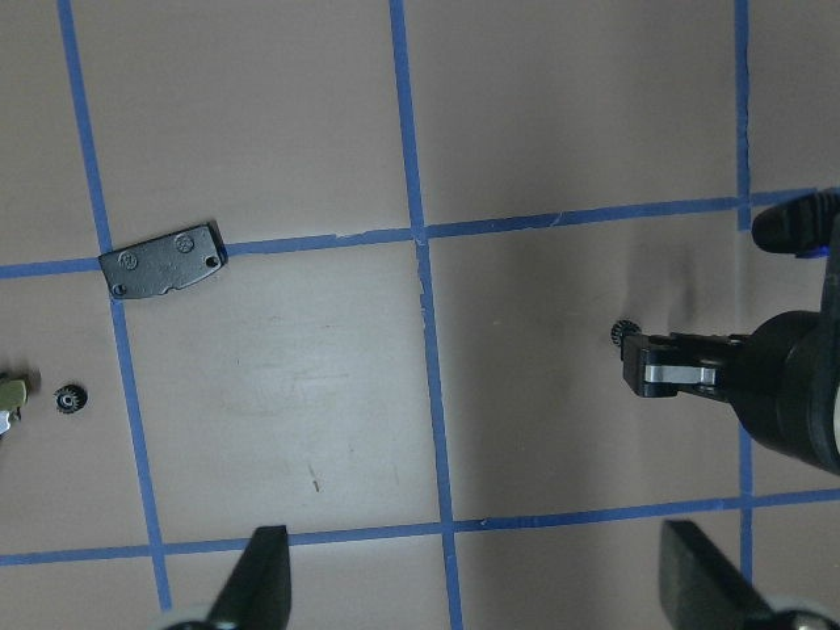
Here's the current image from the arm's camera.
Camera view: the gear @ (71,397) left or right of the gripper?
Left

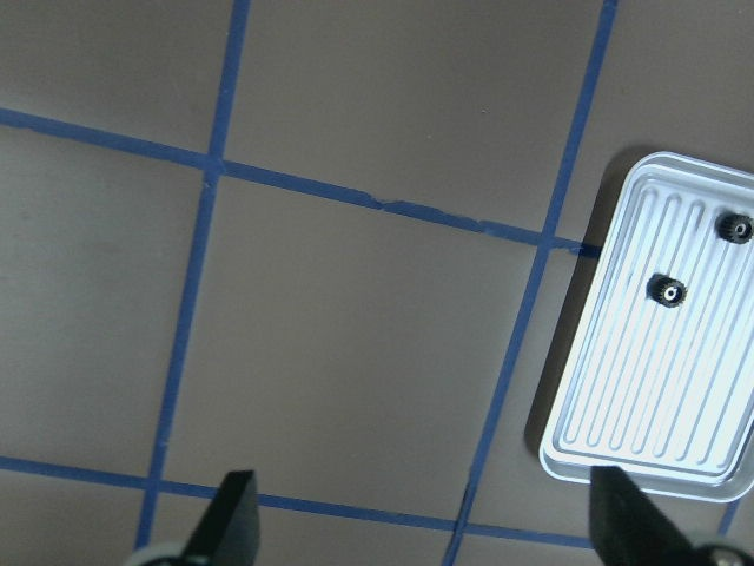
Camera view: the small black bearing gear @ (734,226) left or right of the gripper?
Right

